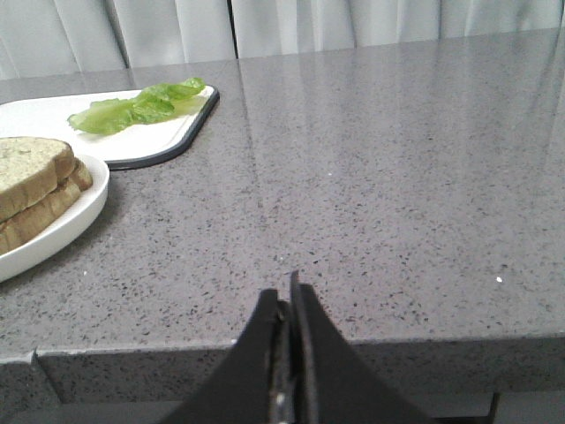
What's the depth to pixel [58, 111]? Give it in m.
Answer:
0.544 m
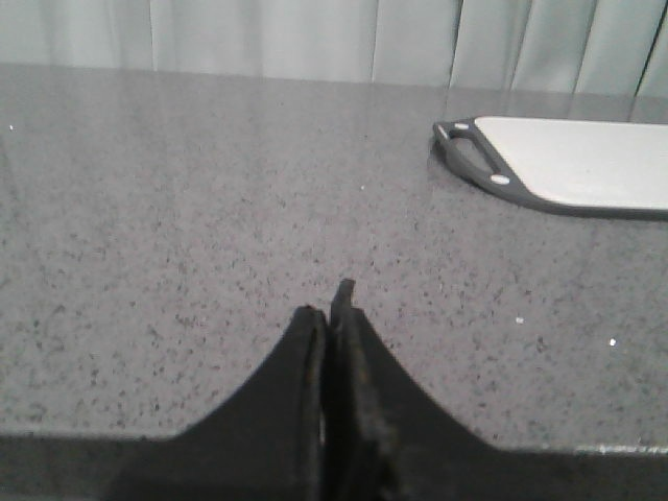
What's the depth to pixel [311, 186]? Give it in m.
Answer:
0.400 m
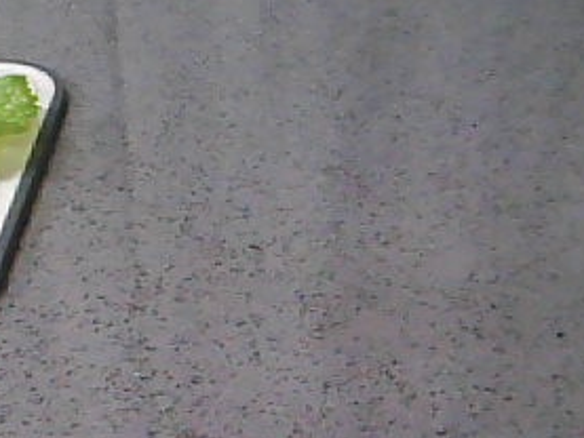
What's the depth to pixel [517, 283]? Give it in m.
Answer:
0.429 m
